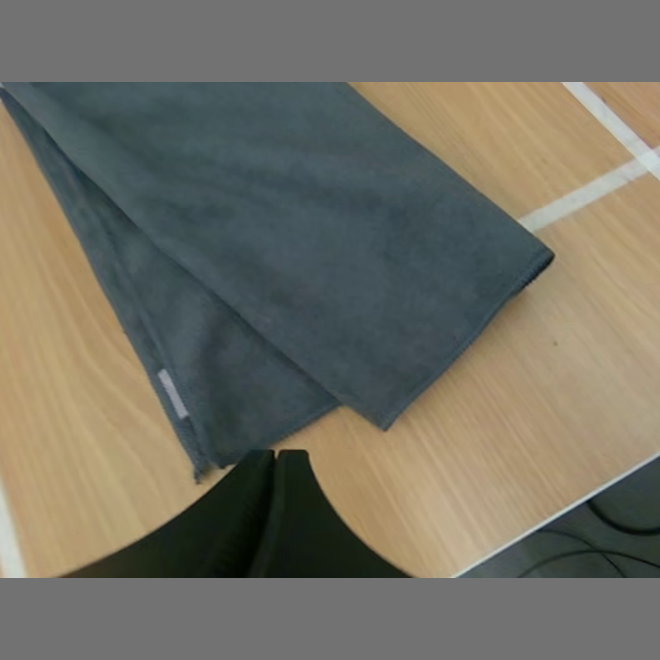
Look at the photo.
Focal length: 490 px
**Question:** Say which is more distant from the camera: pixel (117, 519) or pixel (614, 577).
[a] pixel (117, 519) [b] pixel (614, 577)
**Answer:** [b] pixel (614, 577)

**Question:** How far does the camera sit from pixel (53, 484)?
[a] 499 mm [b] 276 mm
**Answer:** [b] 276 mm

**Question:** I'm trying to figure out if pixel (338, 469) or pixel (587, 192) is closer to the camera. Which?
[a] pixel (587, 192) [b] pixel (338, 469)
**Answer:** [b] pixel (338, 469)

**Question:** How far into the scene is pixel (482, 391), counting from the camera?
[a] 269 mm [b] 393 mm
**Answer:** [a] 269 mm

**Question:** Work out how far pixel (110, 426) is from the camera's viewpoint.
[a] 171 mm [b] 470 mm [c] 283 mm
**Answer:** [c] 283 mm

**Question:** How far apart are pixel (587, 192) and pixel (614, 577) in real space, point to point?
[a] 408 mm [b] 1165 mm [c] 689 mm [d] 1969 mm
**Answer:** [c] 689 mm

